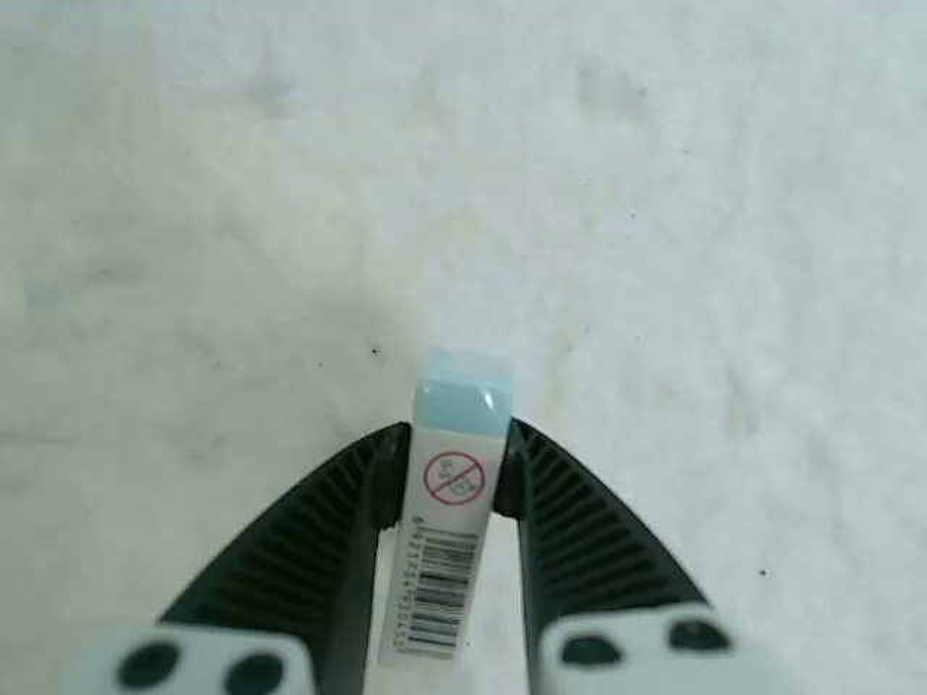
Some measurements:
Can I get the width of the barcode? Reply in plain English. roughly 10 mm
Looking at this photo, what's the depth of the barcode? Reply in plain English. 129 mm or so.
